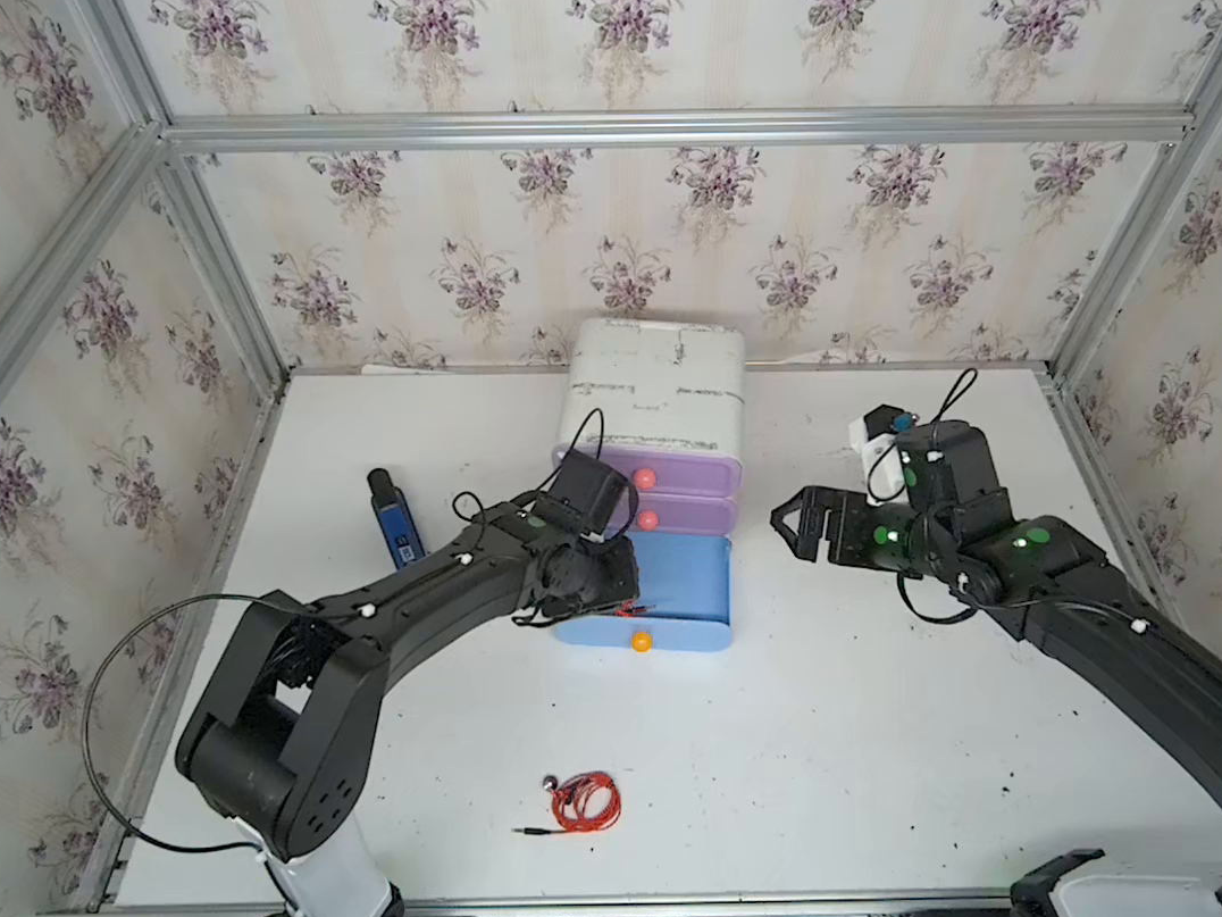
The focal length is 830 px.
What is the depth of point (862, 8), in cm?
90.0
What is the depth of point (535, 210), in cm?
107.8
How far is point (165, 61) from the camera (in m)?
0.91
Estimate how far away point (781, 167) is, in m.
1.04
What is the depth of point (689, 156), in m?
1.03
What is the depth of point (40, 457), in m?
0.80
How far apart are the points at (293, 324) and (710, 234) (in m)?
0.61
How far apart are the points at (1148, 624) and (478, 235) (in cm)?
88.3
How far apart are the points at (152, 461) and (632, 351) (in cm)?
58.3
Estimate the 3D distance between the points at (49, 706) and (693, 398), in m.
0.71
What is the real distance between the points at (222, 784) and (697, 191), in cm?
84.8
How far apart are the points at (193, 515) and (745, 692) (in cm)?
71.7
